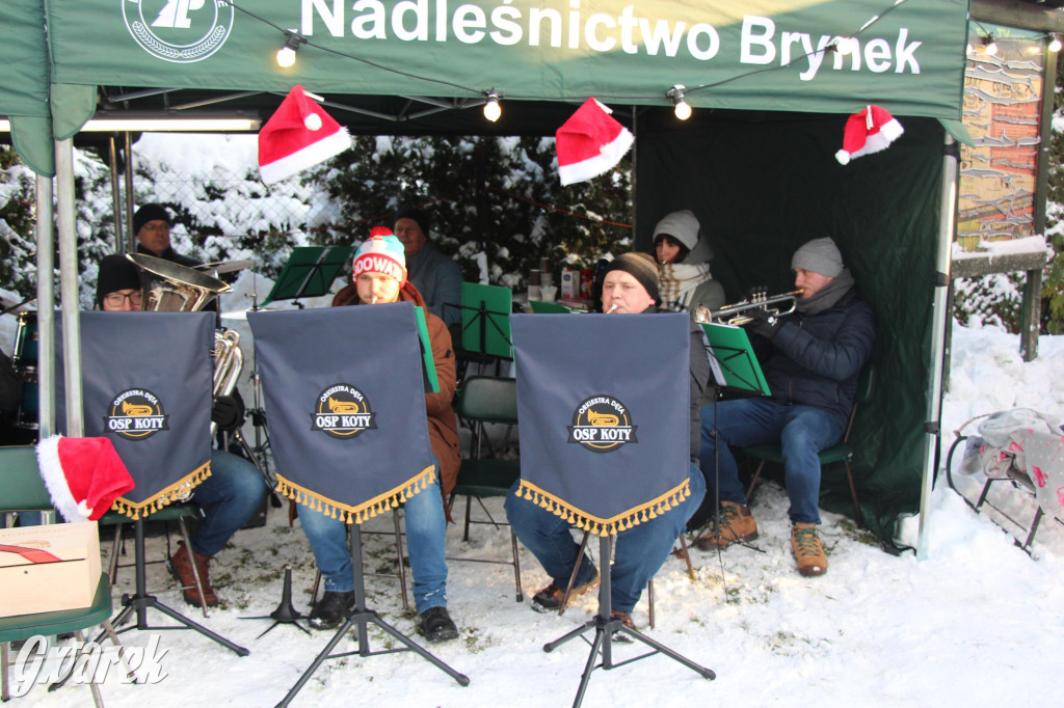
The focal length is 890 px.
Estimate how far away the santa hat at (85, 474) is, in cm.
288.5
